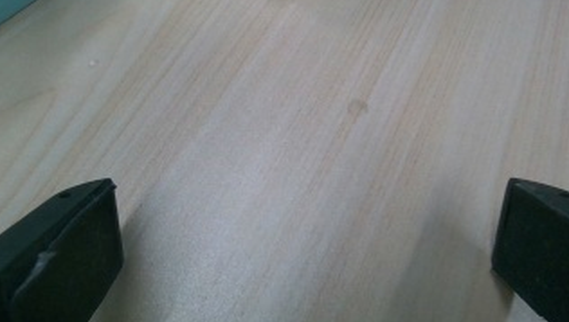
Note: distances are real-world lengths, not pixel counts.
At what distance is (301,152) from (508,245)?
0.06 metres

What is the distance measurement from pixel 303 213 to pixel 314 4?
0.08 meters

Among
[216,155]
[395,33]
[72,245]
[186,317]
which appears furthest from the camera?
[395,33]

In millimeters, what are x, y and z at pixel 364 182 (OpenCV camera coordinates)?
(22, 6, 110)

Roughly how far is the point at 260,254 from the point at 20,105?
0.09 meters

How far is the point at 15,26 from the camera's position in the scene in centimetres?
13.3

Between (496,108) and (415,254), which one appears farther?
(496,108)

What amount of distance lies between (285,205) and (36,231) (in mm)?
60

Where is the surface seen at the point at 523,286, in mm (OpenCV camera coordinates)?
(48, 26, 80)

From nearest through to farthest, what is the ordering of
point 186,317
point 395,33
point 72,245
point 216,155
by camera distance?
point 72,245 → point 186,317 → point 216,155 → point 395,33

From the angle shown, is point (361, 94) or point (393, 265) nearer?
point (393, 265)

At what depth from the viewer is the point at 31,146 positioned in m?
0.11

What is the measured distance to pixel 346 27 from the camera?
0.14m

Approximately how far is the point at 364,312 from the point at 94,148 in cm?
8.7

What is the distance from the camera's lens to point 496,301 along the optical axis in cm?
9.6

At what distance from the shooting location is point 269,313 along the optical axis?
0.09m

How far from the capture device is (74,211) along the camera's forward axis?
0.07 meters

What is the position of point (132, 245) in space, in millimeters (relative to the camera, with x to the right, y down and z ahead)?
(-39, 22, 99)

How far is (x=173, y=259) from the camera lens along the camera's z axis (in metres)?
0.10

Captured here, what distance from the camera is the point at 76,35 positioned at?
132 mm

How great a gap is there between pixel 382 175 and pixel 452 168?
2.0 centimetres

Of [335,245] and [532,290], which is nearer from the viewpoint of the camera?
[532,290]

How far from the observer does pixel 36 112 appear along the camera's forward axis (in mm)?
117
